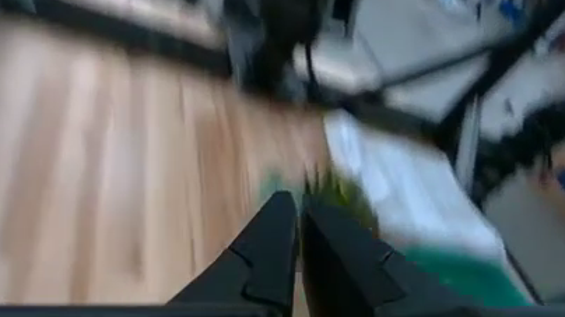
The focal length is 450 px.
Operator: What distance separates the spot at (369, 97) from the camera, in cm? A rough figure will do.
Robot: Its depth is about 79 cm.
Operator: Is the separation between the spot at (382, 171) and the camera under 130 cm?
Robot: yes
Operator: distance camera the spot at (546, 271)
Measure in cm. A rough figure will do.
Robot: 244 cm.
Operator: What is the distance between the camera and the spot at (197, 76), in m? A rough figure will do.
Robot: It's about 0.63 m away.
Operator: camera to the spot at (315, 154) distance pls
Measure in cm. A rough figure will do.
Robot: Close to 63 cm.
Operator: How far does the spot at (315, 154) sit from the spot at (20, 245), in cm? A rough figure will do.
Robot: They're about 39 cm apart.
